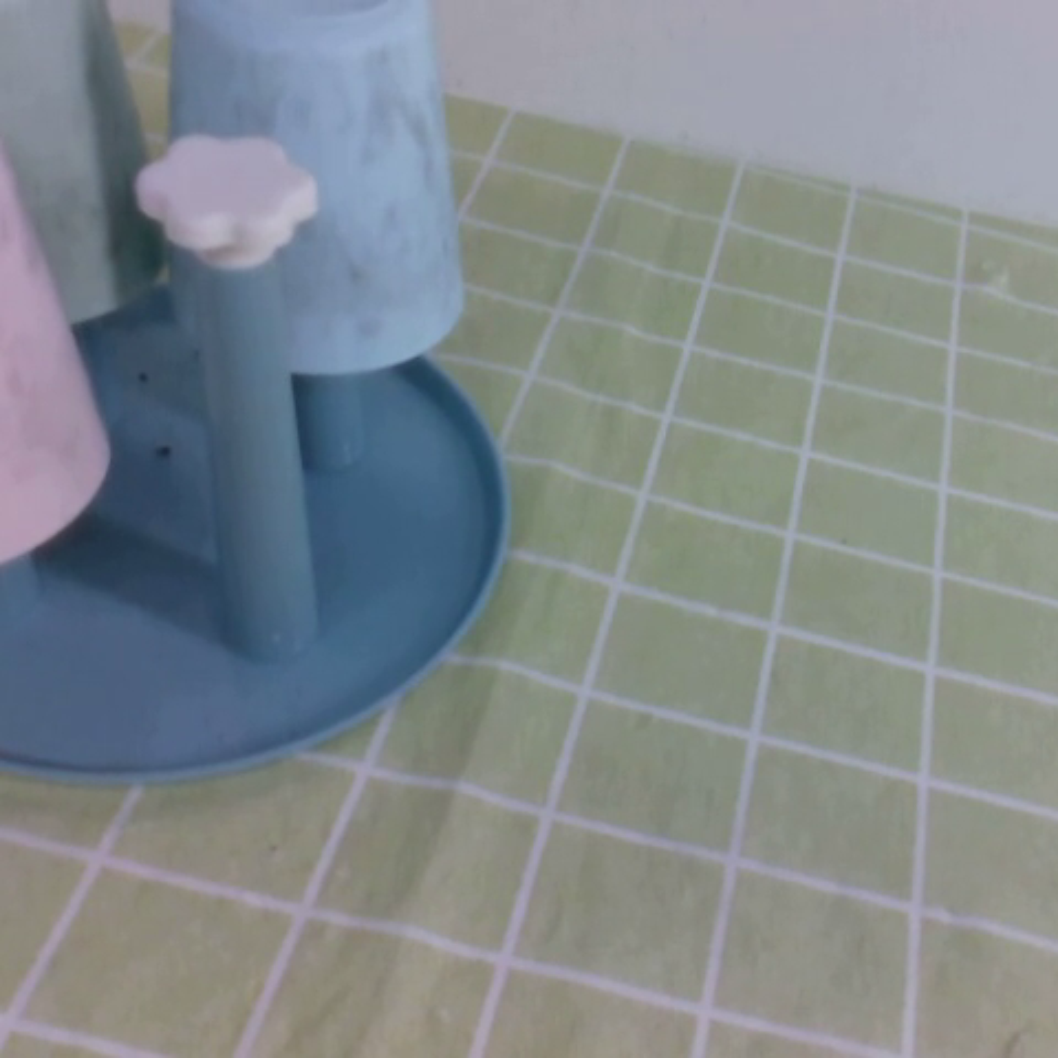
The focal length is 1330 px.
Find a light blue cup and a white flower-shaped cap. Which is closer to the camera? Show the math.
Light blue cup: at (336, 78), depth ≈ 29.7 cm
White flower-shaped cap: at (228, 199), depth ≈ 25.4 cm
Depths: 25.4 < 29.7
Answer: white flower-shaped cap
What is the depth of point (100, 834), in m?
0.32
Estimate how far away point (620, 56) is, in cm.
54.5
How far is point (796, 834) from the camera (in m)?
0.35
